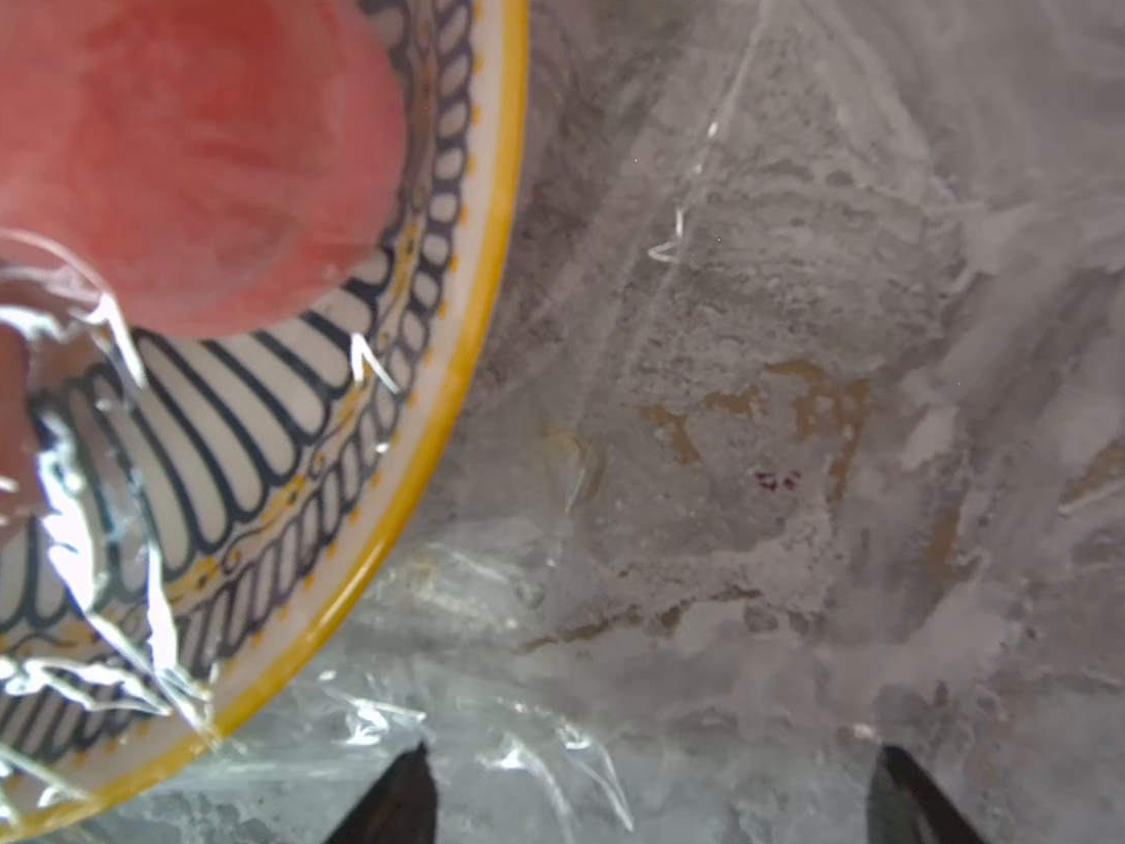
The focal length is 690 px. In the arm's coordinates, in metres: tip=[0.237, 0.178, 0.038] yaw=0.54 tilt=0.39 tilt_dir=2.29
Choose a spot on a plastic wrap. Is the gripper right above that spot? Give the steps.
Plastic wrap: pixel (92, 122)
Going straight down, the gripper lands at: (656, 687)
Offset right in the picture ≈ -0.050 m
Offset up in the picture ≈ 0.076 m
Picture right, in the arm's axes = (cos(yaw), sin(yaw)) = (cos(0.54), sin(0.54)) = (0.858, 0.514)
Picture up, in the arm's axes = (-sin(yaw), cos(yaw)) = (-0.514, 0.858)
Move = offset right · picture right + offset up · picture up = -0.050 · (0.858, 0.514) + 0.076 · (-0.514, 0.858) = (-0.082, 0.040) m
New position = tip + move = (0.237, 0.178) + (-0.082, 0.040) = (0.155, 0.218) m
Length of the move = √((-0.082)² + 0.040²) = 0.091 m
Lined up (within 0.02 m)? 0.091 ≥ 0.02, so no
